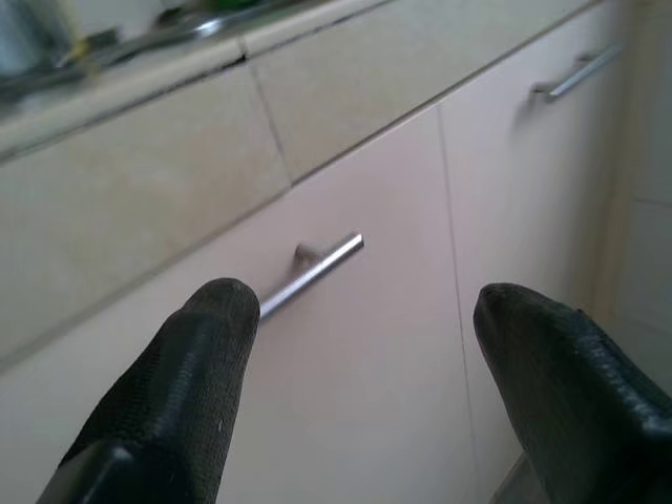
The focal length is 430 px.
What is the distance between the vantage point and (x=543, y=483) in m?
0.074

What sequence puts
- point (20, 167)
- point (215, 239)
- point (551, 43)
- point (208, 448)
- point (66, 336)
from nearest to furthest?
point (208, 448) → point (20, 167) → point (66, 336) → point (215, 239) → point (551, 43)

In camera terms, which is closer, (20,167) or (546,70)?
(20,167)

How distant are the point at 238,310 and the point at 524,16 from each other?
1.279 feet

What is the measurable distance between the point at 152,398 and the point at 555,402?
2.42 inches

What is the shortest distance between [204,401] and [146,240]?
0.171 metres

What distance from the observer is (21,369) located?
201 mm

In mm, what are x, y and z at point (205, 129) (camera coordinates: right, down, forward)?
(-67, -61, 214)

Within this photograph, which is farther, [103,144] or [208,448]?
[103,144]

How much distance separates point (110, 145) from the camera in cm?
18.9

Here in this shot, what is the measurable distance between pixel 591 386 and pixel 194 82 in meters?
0.204

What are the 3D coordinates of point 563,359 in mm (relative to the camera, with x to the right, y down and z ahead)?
(35, 17, 67)

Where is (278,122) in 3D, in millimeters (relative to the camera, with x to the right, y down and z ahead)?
(-34, -73, 240)

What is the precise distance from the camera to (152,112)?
0.642 feet

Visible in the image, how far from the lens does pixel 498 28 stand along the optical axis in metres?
0.345

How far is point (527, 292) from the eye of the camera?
8.9cm

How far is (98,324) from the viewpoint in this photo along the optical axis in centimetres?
21.6

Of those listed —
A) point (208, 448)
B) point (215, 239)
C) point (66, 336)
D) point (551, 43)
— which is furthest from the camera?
point (551, 43)

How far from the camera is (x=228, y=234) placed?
9.68 inches

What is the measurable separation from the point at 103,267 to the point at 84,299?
0.061 feet

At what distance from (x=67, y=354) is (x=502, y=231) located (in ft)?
1.344

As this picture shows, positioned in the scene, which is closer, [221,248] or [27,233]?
[27,233]

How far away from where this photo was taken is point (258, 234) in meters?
0.260
